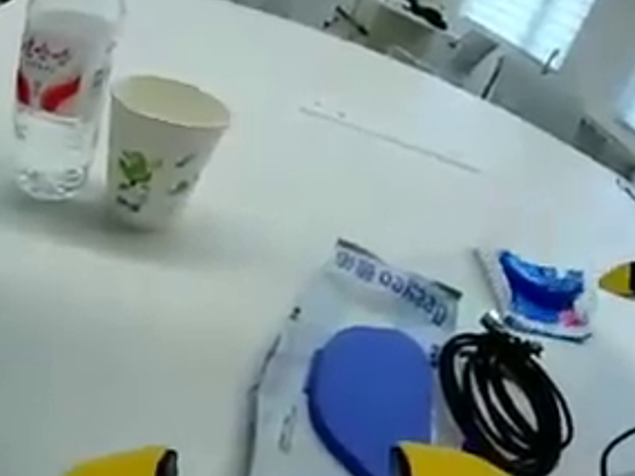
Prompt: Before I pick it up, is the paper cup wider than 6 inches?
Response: no

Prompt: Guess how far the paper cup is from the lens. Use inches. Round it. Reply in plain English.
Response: The z-distance from the camera to the paper cup is 9 inches.

